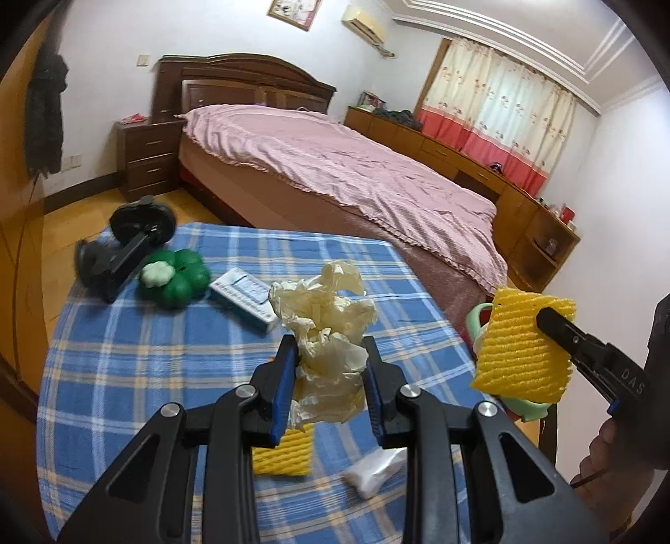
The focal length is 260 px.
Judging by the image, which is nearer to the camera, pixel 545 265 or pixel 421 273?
pixel 421 273

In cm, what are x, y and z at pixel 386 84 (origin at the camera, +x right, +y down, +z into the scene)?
(78.8, -279.1, 291.3)

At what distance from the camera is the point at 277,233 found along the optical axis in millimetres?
437

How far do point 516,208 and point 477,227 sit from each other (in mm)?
1981

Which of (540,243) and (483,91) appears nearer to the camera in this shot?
(540,243)

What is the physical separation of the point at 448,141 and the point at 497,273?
267.3 centimetres

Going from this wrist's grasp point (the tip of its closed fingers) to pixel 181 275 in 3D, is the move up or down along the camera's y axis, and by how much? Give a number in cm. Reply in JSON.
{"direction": "up", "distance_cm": 3.6}

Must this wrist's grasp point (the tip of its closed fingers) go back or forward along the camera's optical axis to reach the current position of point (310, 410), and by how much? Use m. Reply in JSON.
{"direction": "back", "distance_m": 0.028}

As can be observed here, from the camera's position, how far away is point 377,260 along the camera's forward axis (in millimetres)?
470

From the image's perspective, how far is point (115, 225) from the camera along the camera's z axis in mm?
264

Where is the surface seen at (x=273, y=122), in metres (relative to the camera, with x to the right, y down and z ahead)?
(-0.422, -1.110, 1.577)

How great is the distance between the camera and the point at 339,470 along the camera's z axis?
0.597 feet

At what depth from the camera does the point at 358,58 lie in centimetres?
242.9

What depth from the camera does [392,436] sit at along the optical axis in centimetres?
6.5

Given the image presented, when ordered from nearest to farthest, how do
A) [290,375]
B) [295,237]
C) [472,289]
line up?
1. [290,375]
2. [295,237]
3. [472,289]

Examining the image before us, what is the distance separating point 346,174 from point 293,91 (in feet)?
6.115

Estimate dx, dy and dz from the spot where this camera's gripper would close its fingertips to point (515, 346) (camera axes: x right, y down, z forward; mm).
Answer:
(133, 16, 17)

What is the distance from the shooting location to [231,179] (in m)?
1.148

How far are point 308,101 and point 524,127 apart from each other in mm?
2623

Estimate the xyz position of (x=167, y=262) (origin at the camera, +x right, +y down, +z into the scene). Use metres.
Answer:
(-0.202, -0.018, 0.269)

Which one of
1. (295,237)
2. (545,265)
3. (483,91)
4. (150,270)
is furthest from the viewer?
(483,91)

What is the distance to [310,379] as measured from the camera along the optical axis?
10.2cm

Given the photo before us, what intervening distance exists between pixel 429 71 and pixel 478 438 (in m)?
3.935

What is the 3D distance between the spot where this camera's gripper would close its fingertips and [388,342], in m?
0.211

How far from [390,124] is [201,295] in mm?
3340

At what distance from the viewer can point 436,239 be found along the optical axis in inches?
32.26

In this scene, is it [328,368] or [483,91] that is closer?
[328,368]
